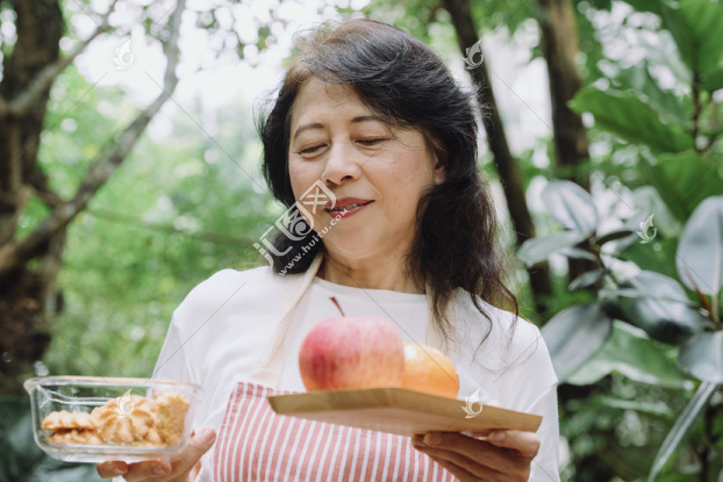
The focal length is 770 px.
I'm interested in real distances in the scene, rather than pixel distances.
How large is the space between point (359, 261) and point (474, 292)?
159 millimetres

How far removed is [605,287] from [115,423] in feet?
3.68

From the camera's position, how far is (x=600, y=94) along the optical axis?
1657mm

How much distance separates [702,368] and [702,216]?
0.37 metres

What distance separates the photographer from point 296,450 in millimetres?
918

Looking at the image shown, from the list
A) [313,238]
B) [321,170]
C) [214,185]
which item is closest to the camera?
[321,170]

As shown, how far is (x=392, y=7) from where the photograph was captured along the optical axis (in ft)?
9.12

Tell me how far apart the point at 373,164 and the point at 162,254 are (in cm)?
197

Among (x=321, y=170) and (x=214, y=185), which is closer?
(x=321, y=170)

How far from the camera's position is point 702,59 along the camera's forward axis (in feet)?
5.64

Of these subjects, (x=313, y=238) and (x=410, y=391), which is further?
(x=313, y=238)

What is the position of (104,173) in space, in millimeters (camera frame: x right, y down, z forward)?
(-694, -182, 2020)

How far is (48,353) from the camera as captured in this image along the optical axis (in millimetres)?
2423

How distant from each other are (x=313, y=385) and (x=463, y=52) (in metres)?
1.92

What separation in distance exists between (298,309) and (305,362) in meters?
0.24

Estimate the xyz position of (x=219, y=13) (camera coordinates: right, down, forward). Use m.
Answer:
(-0.23, -0.37, 1.21)

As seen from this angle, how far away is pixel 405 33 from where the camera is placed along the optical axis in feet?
3.37

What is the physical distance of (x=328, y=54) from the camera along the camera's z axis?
95 centimetres

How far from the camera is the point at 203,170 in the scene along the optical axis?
9.43ft

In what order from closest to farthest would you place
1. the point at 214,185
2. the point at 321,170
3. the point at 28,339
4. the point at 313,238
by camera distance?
the point at 321,170 < the point at 313,238 < the point at 28,339 < the point at 214,185

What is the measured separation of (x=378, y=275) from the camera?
1009 mm

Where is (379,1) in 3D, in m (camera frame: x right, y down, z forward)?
(0.06, -0.77, 2.47)

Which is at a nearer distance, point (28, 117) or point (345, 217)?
point (345, 217)
